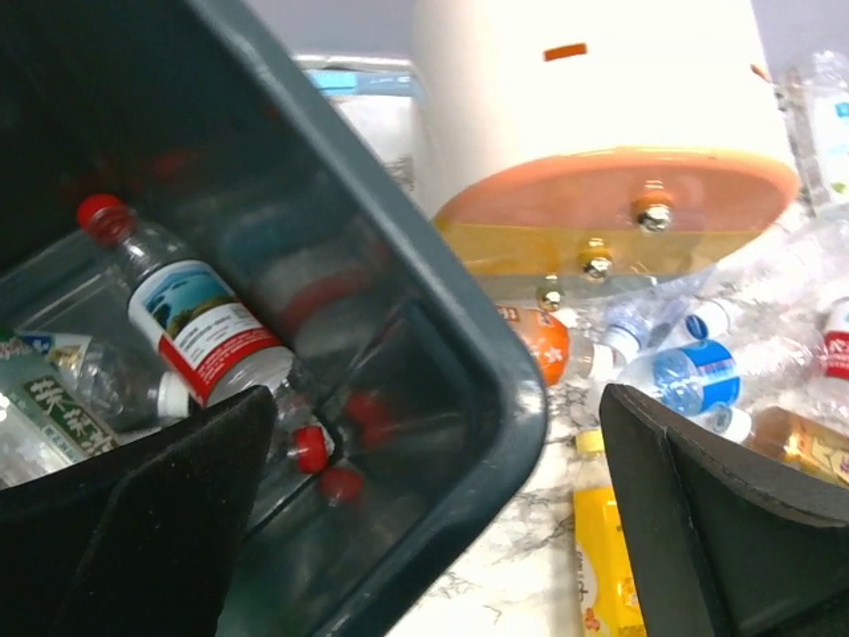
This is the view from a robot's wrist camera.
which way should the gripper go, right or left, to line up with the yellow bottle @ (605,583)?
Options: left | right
right
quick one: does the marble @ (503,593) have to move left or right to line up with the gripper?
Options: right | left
left
